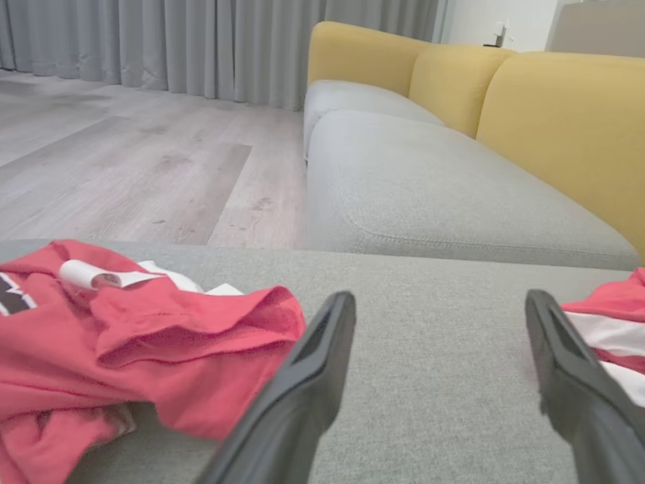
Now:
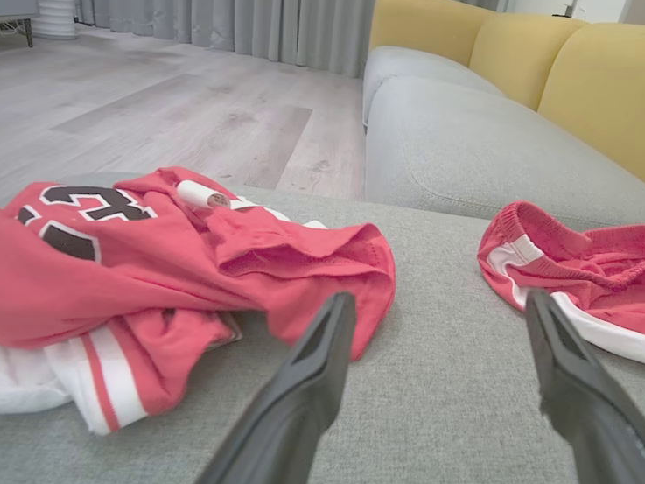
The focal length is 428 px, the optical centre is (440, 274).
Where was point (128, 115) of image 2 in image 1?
[51, 164]
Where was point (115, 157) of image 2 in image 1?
[36, 210]
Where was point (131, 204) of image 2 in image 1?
[12, 290]
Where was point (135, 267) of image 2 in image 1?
[5, 368]
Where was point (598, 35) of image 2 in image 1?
[526, 63]
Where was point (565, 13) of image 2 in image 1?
[495, 43]
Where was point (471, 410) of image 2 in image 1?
[389, 481]
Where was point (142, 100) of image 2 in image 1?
[67, 146]
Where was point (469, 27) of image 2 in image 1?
[405, 59]
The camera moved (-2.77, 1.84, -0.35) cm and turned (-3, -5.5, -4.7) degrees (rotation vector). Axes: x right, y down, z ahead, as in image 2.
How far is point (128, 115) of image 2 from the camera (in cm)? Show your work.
Same point in image 1: (51, 164)
Lens distortion: too large to triangulate
Depth by eye: about 153.2 cm
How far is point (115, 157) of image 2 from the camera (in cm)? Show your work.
Same point in image 1: (36, 210)
Lens distortion: too large to triangulate
Depth by eye: about 122.9 cm
